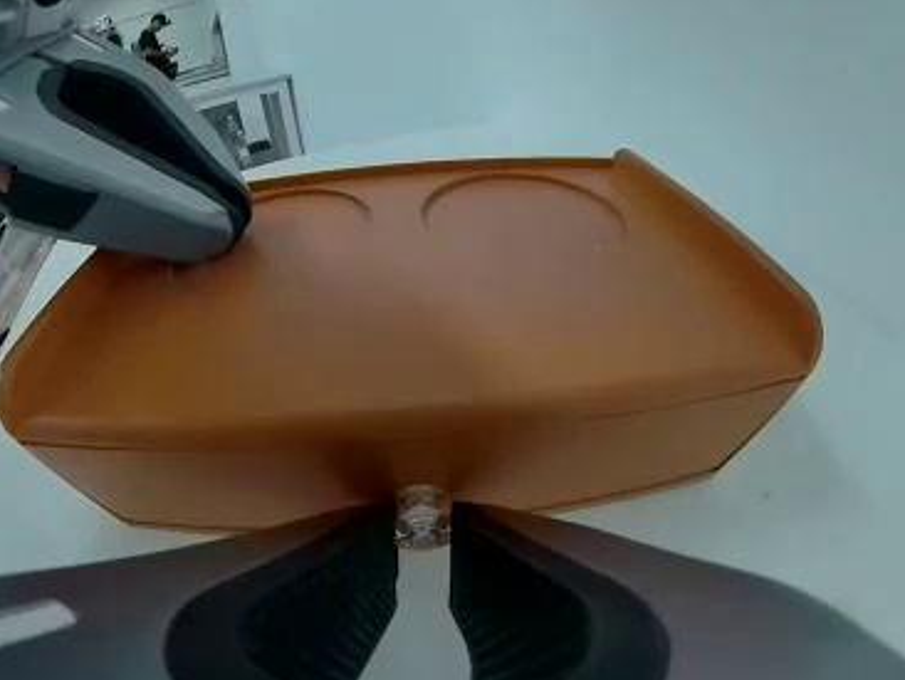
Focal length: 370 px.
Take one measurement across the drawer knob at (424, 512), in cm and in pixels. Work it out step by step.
Actual span ≈ 1.6 cm
Endpoints: (424, 485), (424, 550)
Apparent span = 550 - 485 = 65 px
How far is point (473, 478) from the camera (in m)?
0.090
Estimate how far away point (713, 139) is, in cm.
29.2
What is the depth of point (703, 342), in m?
0.085
